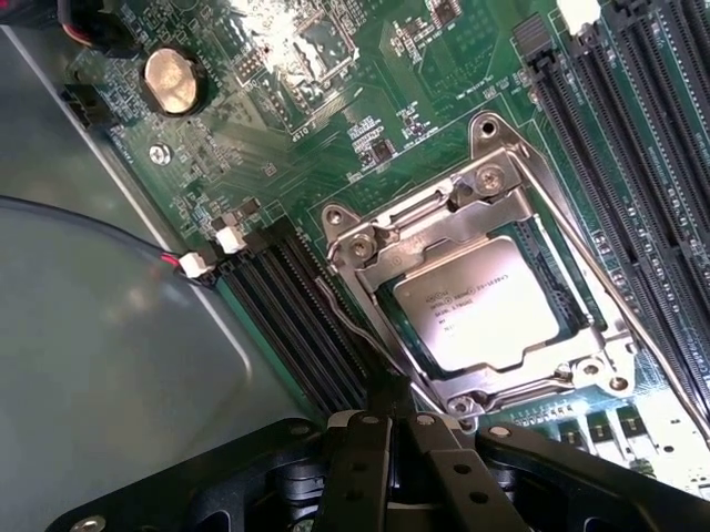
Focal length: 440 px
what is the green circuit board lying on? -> it's in a grey metal case or tray.
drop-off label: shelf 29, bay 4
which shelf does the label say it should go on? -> shelf 29
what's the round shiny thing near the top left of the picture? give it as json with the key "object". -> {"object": "coin cell battery"}
What's the distance to the green motherboard at (333, 100) from the camera position? I need it in metres. Return JSON. -> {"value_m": 0.136}
Which is the closer of the two, the spot at pixel (617, 124) or the spot at pixel (269, 308)? Return JSON. -> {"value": "spot at pixel (617, 124)"}
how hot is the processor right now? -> i can't tell its temperature from a photo.
